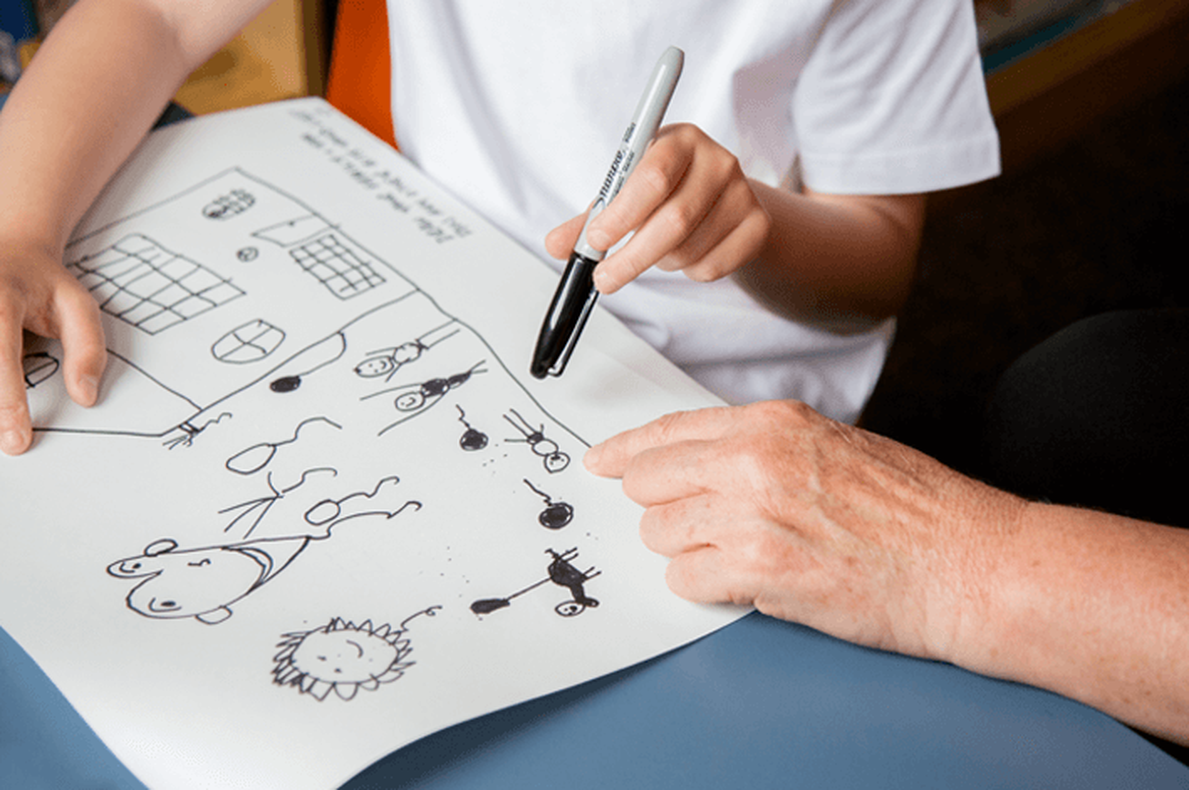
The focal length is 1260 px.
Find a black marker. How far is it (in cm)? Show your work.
Pixel: (586, 255)
Endpoints: (539, 376), (673, 47)
Apparent size = √((673 - 539)² + (376 - 47)²) = 355 px
True size ≈ 13.0 cm
Depth = focal length × true size / apparent size = 1260 × 13.0 / 355 = 46.1 cm
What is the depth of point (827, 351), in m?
0.61
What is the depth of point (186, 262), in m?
0.51
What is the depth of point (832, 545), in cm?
41.0
